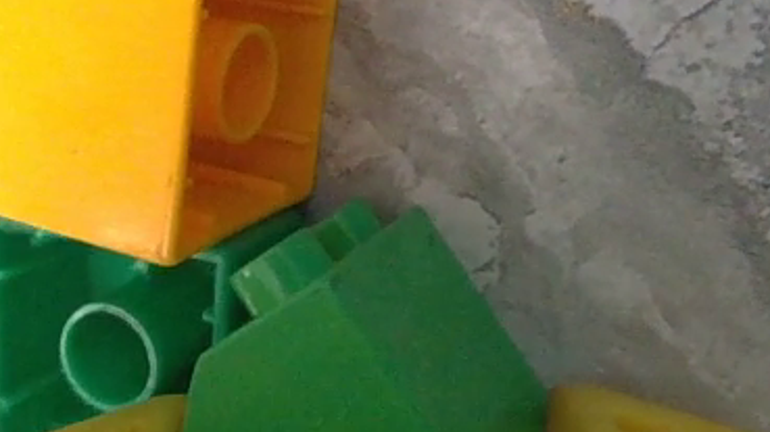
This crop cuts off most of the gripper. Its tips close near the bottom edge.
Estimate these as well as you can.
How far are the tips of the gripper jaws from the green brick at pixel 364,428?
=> Close to 1.9 centimeters.
